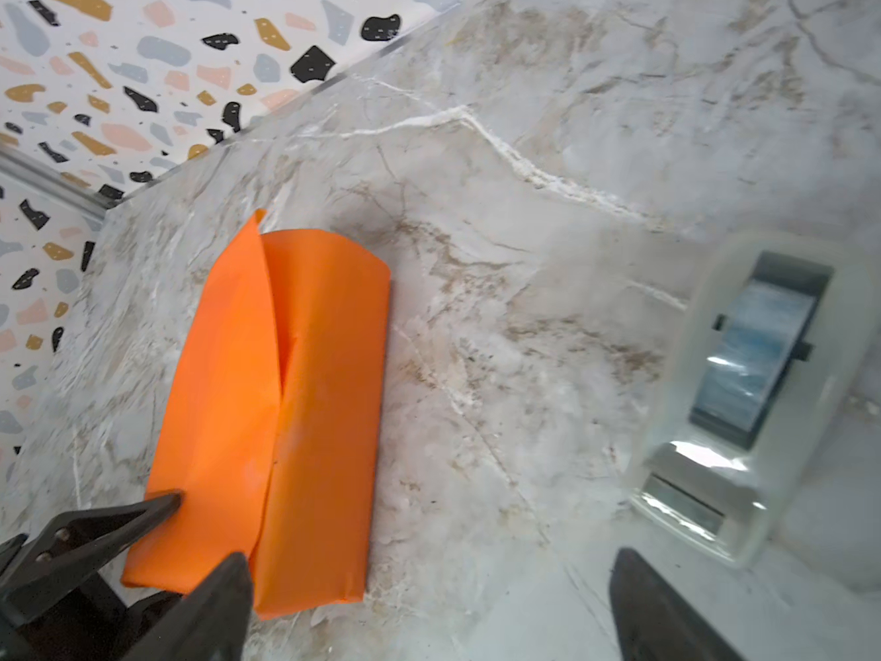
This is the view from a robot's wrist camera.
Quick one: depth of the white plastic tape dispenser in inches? Maybe 5.8 inches.
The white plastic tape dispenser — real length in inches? That's around 4.3 inches.
